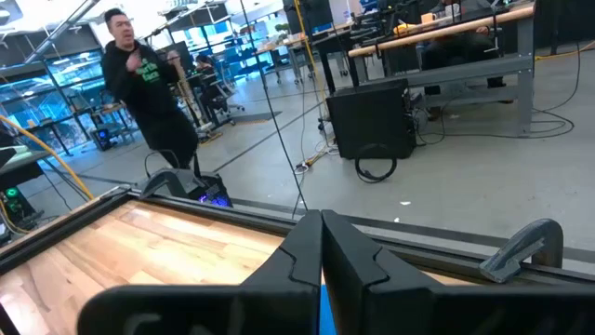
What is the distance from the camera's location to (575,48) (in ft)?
11.461

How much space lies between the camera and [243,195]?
8.638 feet

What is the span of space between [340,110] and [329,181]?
59.4 centimetres

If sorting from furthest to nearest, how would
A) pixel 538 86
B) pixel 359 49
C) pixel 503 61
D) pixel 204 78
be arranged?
pixel 204 78 → pixel 538 86 → pixel 359 49 → pixel 503 61

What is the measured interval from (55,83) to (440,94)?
550.9 centimetres

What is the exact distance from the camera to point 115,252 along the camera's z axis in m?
0.552

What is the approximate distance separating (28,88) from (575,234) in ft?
21.251

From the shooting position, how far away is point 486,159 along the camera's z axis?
2090 millimetres

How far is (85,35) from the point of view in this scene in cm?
496.9

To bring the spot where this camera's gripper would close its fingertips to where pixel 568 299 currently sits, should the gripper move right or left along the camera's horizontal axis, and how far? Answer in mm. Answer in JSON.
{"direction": "right", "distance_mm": 23}

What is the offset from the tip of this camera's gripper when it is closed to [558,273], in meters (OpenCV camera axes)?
(0.223, 0.072, 0.156)

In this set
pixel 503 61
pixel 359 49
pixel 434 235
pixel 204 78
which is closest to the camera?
pixel 434 235

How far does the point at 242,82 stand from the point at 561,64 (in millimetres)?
4535

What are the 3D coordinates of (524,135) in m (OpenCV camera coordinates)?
(1.719, -0.261, 2.243)

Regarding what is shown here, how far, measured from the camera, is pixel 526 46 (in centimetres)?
207.6

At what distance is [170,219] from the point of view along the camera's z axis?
23.96 inches

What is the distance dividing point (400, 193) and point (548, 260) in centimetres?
180.2

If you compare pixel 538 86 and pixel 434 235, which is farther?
pixel 538 86

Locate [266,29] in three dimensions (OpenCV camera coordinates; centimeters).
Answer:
(-45.6, -224.5, 481.1)

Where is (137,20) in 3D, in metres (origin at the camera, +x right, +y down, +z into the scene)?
(-2.565, -2.440, 4.879)

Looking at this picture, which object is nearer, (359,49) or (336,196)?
(336,196)

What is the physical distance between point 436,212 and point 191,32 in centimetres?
494.9

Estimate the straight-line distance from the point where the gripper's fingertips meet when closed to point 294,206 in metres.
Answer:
2.129

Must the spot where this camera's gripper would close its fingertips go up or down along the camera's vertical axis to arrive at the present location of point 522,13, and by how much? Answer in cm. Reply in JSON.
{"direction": "up", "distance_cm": 103.1}

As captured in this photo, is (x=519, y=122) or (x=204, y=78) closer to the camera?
(x=519, y=122)

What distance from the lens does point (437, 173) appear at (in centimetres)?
211.1

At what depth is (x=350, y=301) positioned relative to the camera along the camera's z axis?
0.069m
